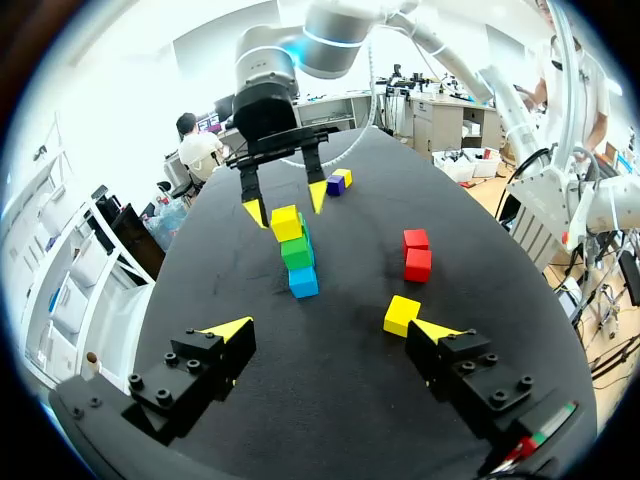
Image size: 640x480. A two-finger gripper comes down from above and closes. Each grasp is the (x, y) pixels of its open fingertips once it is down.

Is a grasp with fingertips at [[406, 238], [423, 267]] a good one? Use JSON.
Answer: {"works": false, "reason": "finger_hits_object"}

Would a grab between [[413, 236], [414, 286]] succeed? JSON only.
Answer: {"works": true}

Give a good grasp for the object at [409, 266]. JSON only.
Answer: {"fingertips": [[396, 259], [434, 260]]}

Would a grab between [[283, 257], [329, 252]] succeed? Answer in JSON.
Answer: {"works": false, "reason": "slips"}

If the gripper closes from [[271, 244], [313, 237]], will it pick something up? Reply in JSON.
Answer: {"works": true}

